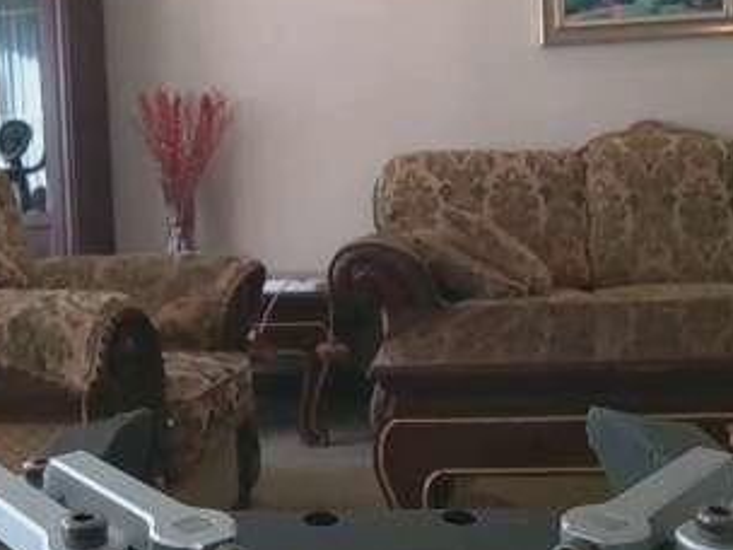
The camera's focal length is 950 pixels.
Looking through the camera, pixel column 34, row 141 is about 3.5 m away.
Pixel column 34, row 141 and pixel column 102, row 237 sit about 0.5 m from each other.
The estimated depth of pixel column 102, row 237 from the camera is 3.8 m.
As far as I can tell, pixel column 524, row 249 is 3.1 m from the camera.
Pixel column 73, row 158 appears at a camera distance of 3.5 m.
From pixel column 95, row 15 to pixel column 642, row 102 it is 2.2 m.
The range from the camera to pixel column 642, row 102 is 3.6 m.
